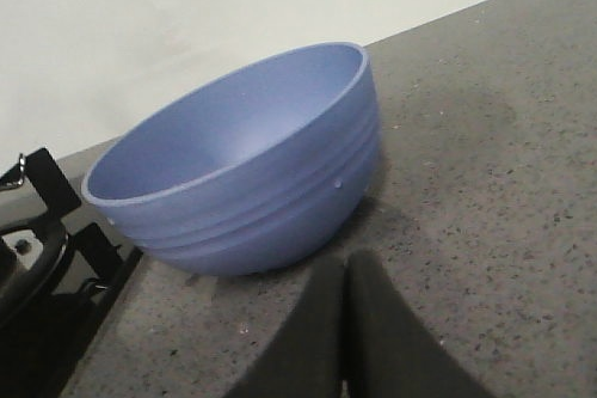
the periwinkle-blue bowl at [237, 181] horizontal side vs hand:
left
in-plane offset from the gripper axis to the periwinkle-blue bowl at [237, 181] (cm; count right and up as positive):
[-4.1, -2.1]
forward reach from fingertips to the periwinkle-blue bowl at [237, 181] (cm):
10.2
